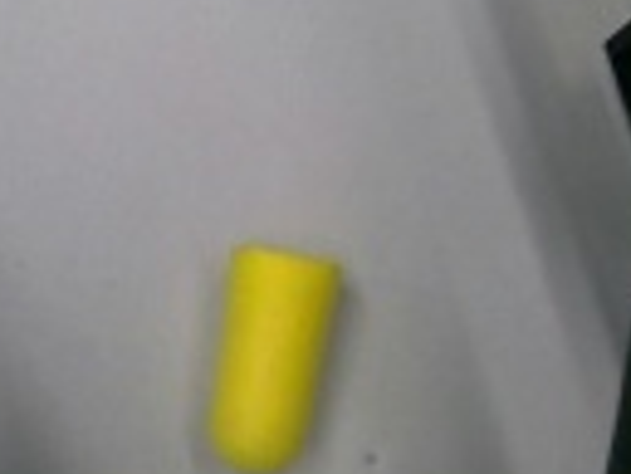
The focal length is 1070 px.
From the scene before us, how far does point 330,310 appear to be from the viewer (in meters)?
0.12

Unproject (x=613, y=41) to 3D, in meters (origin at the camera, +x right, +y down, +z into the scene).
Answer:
(0.032, -0.022, 0.129)

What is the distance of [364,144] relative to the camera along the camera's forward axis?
13.2cm

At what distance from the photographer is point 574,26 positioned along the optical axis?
5.45 inches

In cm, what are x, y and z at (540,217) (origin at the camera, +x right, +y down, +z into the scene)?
(2.5, -0.2, 13.3)

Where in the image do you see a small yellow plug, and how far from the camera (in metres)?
(271, 359), 0.115 metres

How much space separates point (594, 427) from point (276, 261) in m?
0.04

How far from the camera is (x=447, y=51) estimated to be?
136mm

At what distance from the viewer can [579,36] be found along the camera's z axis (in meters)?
0.14

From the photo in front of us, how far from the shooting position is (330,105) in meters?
0.13

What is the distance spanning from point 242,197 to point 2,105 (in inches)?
1.26

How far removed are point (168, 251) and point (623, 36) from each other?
5.6 cm

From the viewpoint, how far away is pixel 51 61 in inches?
5.13

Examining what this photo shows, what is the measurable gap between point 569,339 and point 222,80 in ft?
0.17

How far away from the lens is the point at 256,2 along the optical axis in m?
0.14
